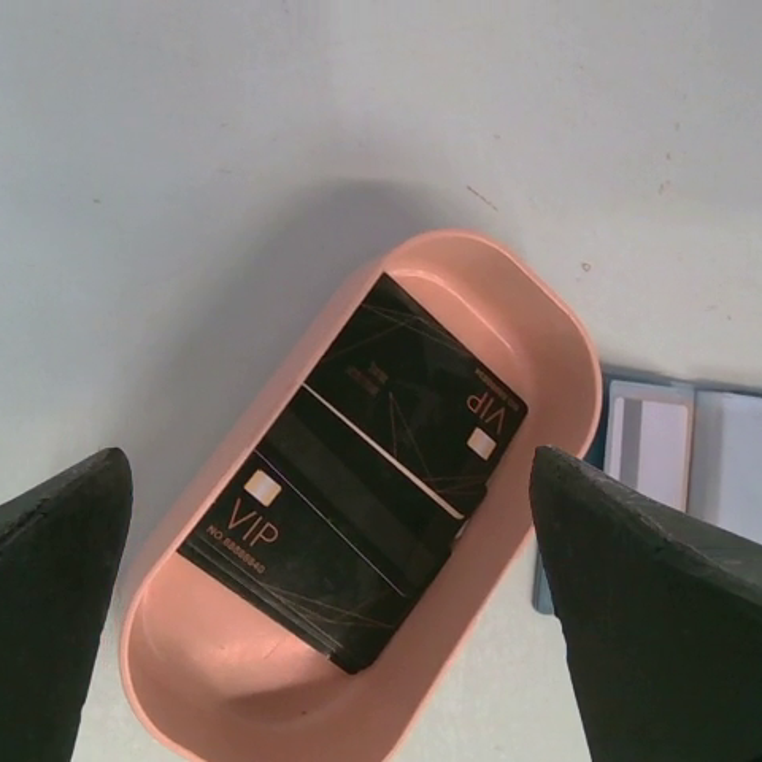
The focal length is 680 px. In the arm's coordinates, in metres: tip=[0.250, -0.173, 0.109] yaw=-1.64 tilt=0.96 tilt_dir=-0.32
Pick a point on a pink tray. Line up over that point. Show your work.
Pink tray: pixel (559, 326)
Going straight down, the gripper lands at: (266, 450)
Gap right in the image: about 0.110 m
Gap up in the image: about 0.041 m
Image right, in the arm's axes = (cos(yaw), sin(yaw)) = (cos(-1.64), sin(-1.64)) = (-0.069, -0.998)
Image up, in the arm's axes = (-sin(yaw), cos(yaw)) = (0.998, -0.069)
Move = gap right * image right + gap up * image up = 0.110 * (-0.069, -0.998) + 0.041 * (0.998, -0.069) = (0.033, -0.113) m
Goal = tip + move = (0.250, -0.173) + (0.033, -0.113) = (0.283, -0.286) m
Length of the move = sqrt(0.033^2 + (-0.113)^2) = 0.118 m
Lined up before moving (within 0.02 m)? 0.118 >= 0.02, so no
